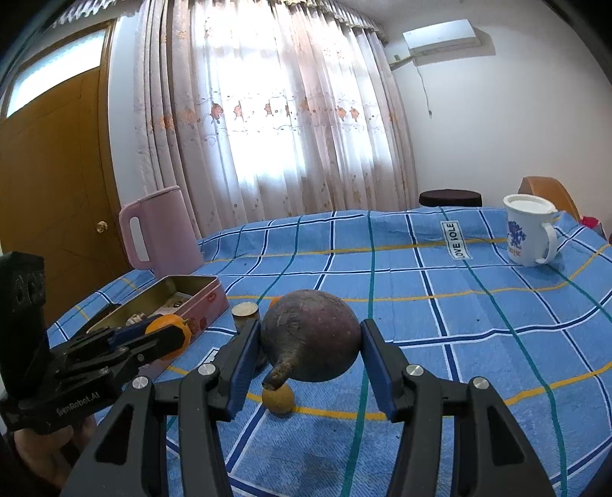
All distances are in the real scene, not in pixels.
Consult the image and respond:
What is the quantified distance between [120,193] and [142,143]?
0.283 m

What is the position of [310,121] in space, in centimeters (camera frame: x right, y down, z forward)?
(1.0, -90.3, 130.1)

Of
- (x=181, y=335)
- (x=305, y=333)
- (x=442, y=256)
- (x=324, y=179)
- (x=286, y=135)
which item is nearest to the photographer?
(x=305, y=333)

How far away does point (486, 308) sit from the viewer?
199 mm

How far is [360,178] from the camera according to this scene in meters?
1.744

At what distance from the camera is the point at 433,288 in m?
0.268

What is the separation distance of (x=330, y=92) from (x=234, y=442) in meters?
1.877

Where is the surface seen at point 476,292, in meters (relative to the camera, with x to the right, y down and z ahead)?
(0.203, 0.036, 0.232)

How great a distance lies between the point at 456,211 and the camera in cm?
37.9

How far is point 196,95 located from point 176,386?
1376 mm

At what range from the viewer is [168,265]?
483 millimetres

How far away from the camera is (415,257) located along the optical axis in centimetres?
35.8

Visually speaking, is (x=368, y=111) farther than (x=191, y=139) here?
Yes

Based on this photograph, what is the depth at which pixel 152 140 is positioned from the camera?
2.658 ft

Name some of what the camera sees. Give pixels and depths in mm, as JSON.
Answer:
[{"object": "purple fruit", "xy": [312, 340], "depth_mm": 94}]

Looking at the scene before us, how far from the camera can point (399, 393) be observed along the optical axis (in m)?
0.067

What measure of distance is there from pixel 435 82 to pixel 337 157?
5.117 feet

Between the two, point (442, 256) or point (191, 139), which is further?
point (191, 139)
